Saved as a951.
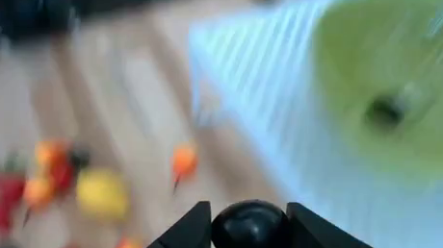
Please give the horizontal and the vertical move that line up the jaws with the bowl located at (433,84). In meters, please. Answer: 0.152 to the right / 0.028 up
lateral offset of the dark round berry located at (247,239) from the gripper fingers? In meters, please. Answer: 0.002 to the left
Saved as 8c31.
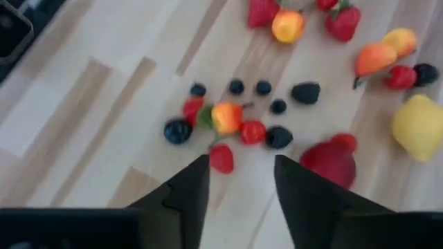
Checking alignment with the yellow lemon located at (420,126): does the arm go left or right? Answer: right
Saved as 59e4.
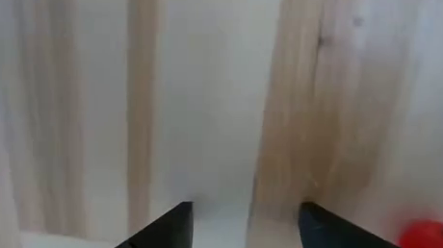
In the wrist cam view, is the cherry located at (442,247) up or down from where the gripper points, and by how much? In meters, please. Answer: 0.006 down
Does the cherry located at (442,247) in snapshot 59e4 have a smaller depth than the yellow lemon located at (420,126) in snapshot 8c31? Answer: yes
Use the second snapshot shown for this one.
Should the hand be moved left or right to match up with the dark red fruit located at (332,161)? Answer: right
